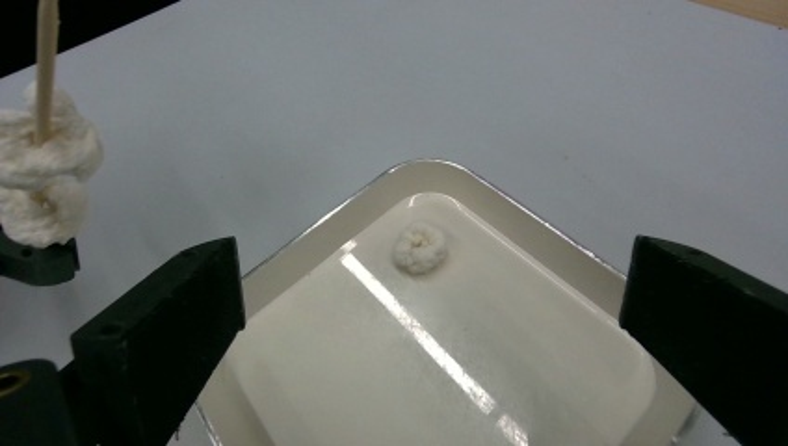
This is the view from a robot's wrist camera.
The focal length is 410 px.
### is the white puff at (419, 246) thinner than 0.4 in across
No.

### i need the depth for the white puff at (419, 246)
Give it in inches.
7.2

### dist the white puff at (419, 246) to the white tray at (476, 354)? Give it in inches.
2.0

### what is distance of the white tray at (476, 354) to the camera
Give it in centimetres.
16.0

